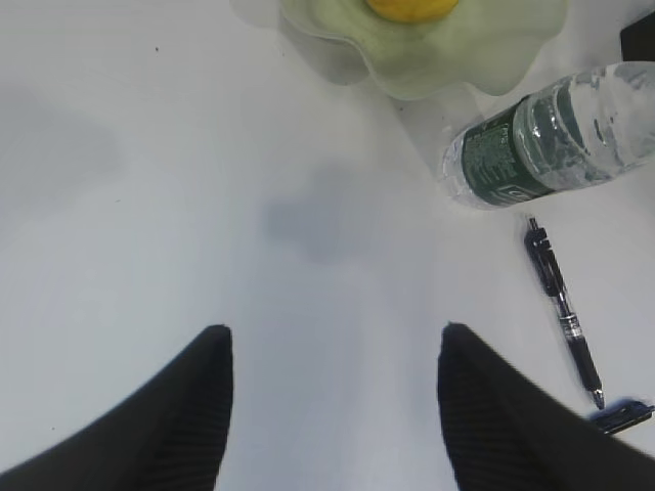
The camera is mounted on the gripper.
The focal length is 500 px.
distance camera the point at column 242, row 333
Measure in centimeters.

It's 29.9 centimeters away.

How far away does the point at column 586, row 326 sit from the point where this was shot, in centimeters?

Its depth is about 38.0 centimeters.

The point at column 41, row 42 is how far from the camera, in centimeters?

28.4 centimeters, roughly.

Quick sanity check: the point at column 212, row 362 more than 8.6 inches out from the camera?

No

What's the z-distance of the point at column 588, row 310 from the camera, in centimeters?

38.3 centimeters or so.

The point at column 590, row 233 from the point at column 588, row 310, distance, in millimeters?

Roughly 59 millimeters.

